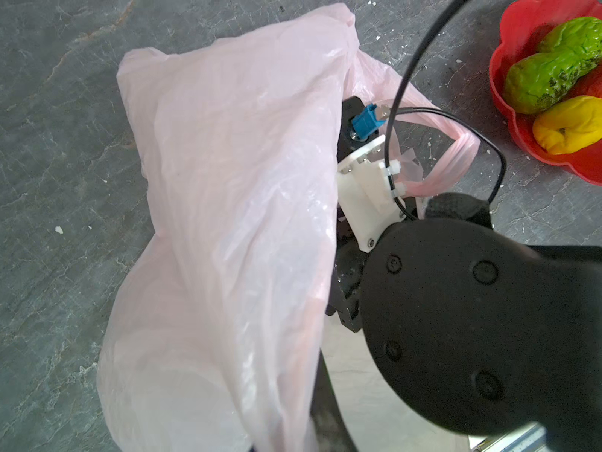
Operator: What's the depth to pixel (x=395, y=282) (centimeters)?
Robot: Its depth is about 9.1 cm.
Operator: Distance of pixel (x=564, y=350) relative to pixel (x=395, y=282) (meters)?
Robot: Approximately 0.043 m.
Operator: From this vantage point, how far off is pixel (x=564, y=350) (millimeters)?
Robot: Depth: 57 mm.
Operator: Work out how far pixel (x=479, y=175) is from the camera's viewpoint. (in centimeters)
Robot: Somewhere near 34.2 cm.
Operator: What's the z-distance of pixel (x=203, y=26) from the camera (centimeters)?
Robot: 33.4 cm or so.
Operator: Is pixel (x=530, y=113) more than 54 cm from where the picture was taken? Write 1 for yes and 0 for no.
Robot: 0
